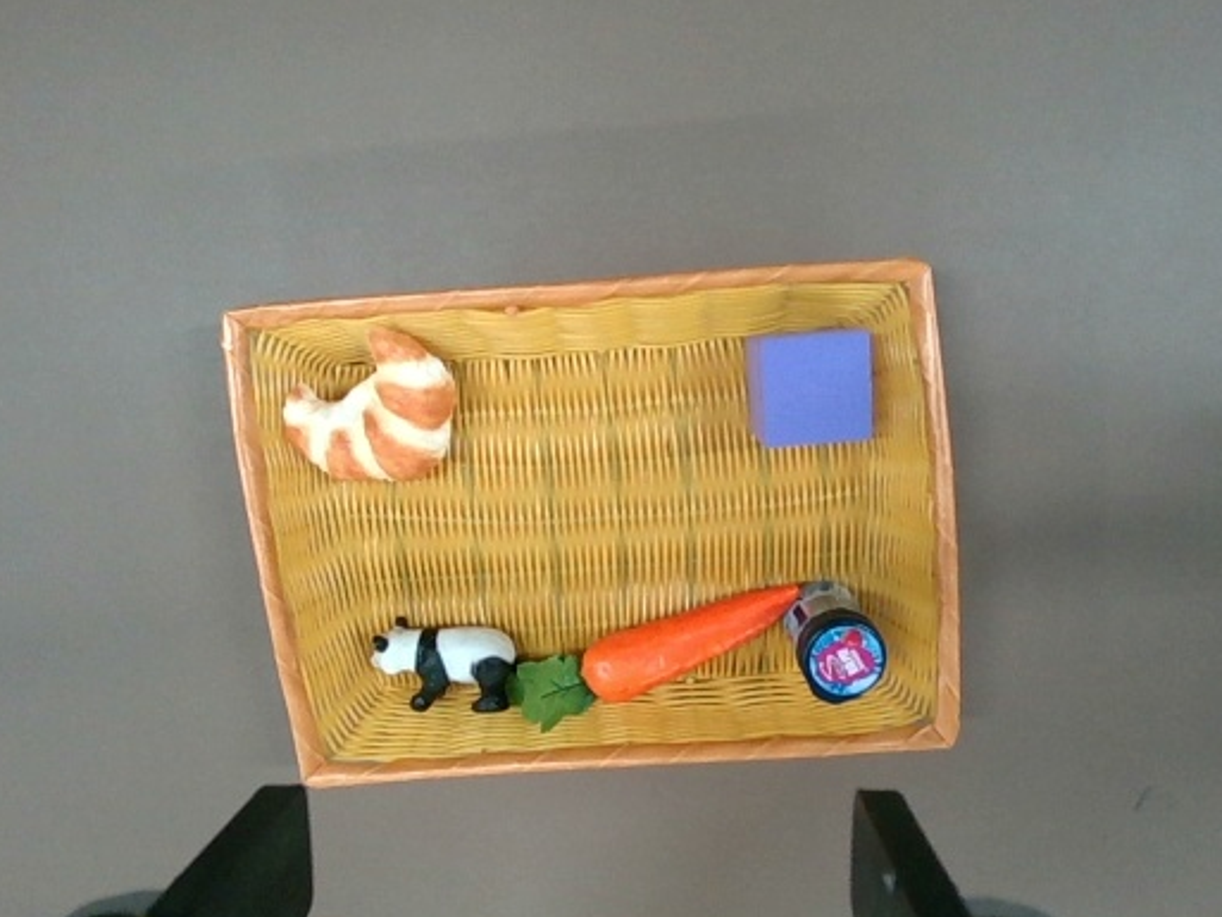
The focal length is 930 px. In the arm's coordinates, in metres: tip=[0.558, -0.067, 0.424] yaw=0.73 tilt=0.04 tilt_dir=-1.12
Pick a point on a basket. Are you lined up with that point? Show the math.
Basket: at (608, 496)
Going straight down, the gripper lands at: (630, 511)
Error right in the picture ≈ -0.013 m
Error up in the picture ≈ 0.009 m
Picture right, in the arm's axes = (cos(yaw), sin(yaw)) = (cos(0.73), sin(0.73)) = (0.745, 0.667)
Picture up, in the arm's axes = (-sin(yaw), cos(yaw)) = (-0.667, 0.745)
Move = error right × picture right + error up × picture up = -0.013 × (0.745, 0.667) + 0.009 × (-0.667, 0.745) = (-0.016, -0.002) m
Target = tip + move = (0.558, -0.067) + (-0.016, -0.002) = (0.542, -0.069) m
Distance to move = √((-0.016)² + (-0.002)²) = 0.016 m
Lined up (within 0.02 m)? 0.016 < 0.02, so yes
